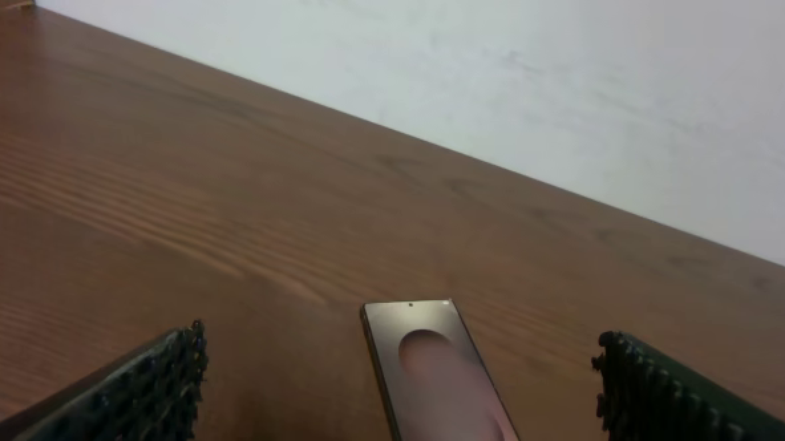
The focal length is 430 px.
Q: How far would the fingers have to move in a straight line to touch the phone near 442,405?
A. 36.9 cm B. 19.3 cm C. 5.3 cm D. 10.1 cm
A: B
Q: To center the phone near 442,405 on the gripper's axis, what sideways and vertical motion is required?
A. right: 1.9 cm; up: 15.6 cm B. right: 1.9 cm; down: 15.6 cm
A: B
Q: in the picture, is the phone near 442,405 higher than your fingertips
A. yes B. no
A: B
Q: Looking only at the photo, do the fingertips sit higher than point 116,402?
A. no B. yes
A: B
